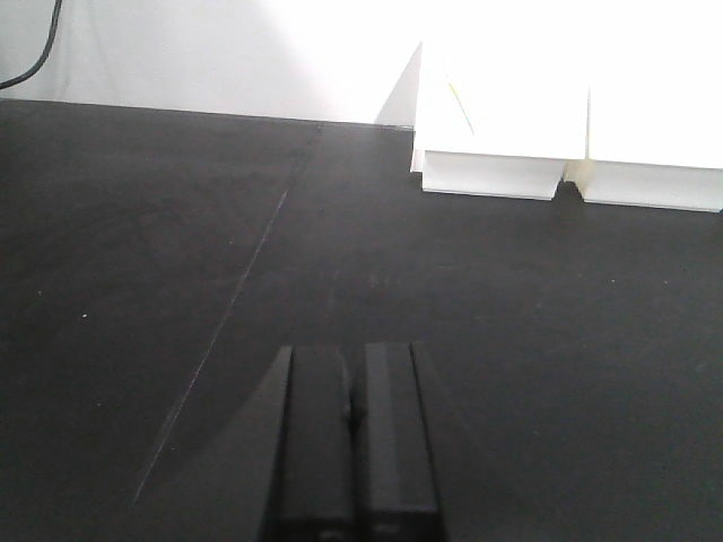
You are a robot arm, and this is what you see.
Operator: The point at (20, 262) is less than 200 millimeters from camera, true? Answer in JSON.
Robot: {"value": false}
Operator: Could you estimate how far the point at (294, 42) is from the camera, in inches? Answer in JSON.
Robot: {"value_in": 28.2}
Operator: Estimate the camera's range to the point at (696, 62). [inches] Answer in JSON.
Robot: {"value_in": 25.9}
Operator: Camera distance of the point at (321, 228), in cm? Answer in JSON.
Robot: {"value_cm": 49.6}
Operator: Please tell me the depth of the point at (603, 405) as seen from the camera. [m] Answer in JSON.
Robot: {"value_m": 0.327}
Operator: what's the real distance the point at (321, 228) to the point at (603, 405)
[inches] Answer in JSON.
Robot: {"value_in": 10.5}
